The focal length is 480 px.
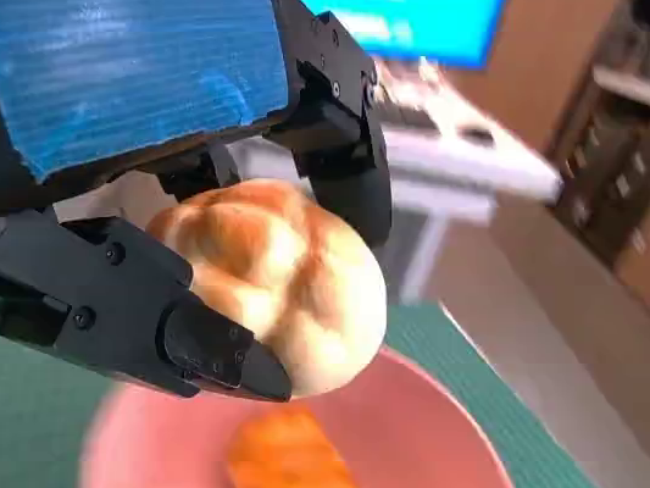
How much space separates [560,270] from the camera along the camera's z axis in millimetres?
2624

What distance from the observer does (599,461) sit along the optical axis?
1465mm

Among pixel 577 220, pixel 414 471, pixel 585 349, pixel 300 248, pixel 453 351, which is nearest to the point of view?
pixel 300 248

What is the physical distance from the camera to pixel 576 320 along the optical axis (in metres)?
2.18

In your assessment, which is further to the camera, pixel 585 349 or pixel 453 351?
pixel 585 349

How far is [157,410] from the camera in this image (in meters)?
0.25

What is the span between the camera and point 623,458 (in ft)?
4.92

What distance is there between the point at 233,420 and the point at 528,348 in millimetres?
1846

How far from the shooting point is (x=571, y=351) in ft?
6.38

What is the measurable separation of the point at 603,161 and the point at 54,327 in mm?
3152

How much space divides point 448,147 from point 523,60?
2.17m

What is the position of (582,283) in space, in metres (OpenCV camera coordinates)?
(1.331, 0.206, 2.535)

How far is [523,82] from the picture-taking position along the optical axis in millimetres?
2904

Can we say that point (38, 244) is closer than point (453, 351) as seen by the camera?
Yes

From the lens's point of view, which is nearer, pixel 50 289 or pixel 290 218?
pixel 50 289

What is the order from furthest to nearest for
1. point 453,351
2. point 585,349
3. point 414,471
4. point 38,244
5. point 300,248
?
point 585,349 > point 453,351 > point 414,471 > point 300,248 > point 38,244

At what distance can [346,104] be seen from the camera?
0.12 metres

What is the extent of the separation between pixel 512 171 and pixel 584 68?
2.35 meters

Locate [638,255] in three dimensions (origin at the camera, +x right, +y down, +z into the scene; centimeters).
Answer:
(155.1, 5.8, 243.4)

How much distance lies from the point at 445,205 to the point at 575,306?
153.4 cm

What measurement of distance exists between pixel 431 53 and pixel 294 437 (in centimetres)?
97.7

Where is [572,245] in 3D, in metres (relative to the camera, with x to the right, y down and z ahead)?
(1.500, 0.012, 2.970)

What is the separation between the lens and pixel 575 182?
2923 mm
